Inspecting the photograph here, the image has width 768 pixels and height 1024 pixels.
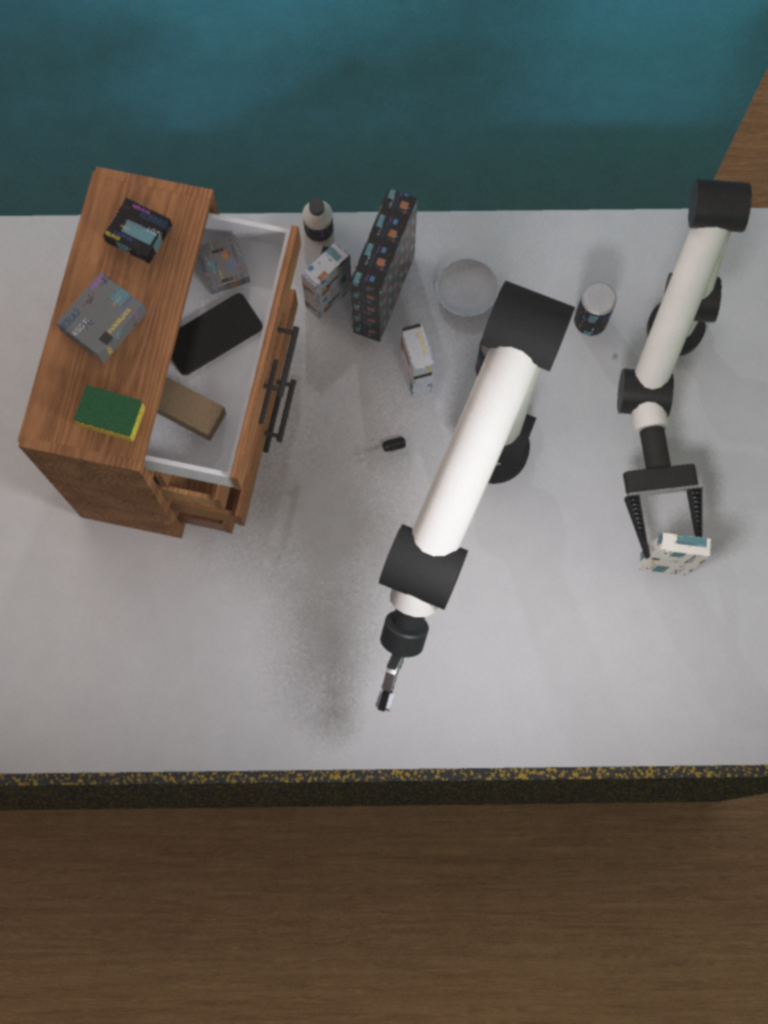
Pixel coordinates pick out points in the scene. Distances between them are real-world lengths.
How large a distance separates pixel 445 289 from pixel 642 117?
0.736 m

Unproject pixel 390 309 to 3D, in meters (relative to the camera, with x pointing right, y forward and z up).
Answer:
(0.013, 2.858, 0.392)

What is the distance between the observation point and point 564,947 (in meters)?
3.526

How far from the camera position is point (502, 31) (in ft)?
9.615

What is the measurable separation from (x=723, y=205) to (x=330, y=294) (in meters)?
0.762

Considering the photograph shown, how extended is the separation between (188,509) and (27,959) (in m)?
1.466

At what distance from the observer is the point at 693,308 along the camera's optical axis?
2613mm

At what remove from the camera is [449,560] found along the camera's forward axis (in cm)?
228.0

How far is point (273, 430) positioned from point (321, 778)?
68.0 cm

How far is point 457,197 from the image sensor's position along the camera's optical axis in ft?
12.019

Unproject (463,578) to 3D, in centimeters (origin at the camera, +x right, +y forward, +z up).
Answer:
(14.9, 277.5, -12.5)

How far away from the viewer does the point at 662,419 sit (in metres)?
2.702

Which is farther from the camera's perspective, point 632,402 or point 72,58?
point 72,58

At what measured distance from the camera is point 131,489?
8.054 feet

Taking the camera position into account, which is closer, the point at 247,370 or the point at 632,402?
the point at 247,370

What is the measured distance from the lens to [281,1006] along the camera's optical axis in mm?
3496

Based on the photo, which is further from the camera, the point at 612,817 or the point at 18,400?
the point at 612,817
